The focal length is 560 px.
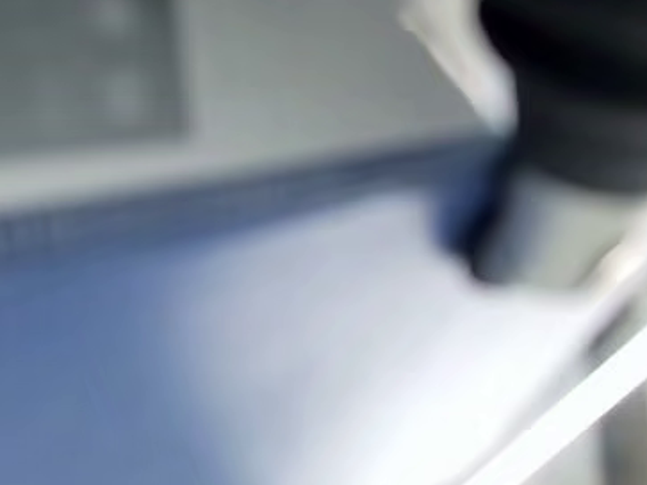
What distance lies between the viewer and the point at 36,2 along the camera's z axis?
4.13 inches

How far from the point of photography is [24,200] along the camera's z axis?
10.6 cm

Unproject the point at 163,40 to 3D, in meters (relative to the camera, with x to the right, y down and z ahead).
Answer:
(-0.032, -0.040, 0.119)

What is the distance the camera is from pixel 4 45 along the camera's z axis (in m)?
0.103

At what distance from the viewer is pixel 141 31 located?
0.116 metres

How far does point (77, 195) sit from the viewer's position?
11.2 cm

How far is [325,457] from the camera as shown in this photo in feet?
0.674

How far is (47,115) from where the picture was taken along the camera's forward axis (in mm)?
107

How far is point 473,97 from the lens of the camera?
0.567 ft

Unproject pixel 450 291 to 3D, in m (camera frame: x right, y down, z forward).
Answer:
(0.044, 0.017, 0.193)

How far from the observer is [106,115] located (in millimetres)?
114

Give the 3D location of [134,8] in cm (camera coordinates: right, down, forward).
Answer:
(-3.7, -4.5, 11.5)
